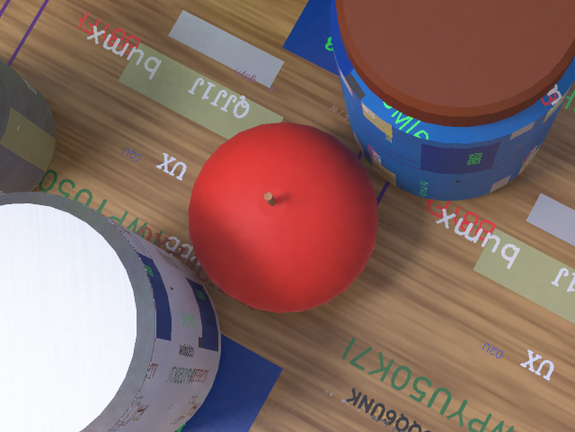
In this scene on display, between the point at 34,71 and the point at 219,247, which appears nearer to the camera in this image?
the point at 219,247

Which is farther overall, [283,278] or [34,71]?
[34,71]

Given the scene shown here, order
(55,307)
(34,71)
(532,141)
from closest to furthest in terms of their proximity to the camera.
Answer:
(55,307), (532,141), (34,71)

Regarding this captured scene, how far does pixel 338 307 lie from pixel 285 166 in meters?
0.071

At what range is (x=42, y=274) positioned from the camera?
0.957 feet

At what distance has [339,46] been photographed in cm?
30.5

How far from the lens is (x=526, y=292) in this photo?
38.5 centimetres

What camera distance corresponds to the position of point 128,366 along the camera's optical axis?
285 mm

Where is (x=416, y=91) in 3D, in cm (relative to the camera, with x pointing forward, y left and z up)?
(28.2, -3.3, 3.2)

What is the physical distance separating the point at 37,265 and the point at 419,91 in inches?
4.37

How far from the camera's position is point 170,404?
0.335 m

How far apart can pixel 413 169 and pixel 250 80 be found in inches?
3.55

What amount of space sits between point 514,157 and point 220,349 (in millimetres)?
125

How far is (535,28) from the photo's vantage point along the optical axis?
0.281m

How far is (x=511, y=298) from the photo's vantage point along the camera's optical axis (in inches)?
15.16

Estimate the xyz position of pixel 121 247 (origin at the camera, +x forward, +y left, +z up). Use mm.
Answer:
(292, 44, -9)

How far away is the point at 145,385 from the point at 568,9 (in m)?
0.148

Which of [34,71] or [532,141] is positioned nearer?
[532,141]

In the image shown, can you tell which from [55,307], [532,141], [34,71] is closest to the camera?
[55,307]

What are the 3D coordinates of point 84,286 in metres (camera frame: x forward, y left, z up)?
(0.290, 0.054, -0.019)

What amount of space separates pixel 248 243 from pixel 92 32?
0.127m

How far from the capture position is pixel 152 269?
30.3 cm

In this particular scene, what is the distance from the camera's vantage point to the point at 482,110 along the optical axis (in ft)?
0.920
